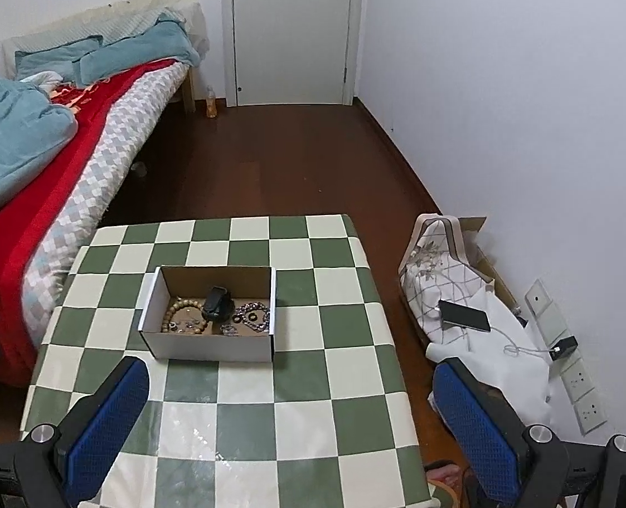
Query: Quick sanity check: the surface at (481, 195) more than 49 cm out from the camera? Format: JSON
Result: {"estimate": true}
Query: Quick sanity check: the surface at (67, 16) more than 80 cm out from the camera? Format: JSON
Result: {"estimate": true}
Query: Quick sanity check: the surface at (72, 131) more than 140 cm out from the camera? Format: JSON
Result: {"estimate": false}
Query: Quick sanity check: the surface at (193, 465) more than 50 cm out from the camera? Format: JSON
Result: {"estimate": false}
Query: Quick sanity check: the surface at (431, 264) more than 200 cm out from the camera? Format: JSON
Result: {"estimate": false}
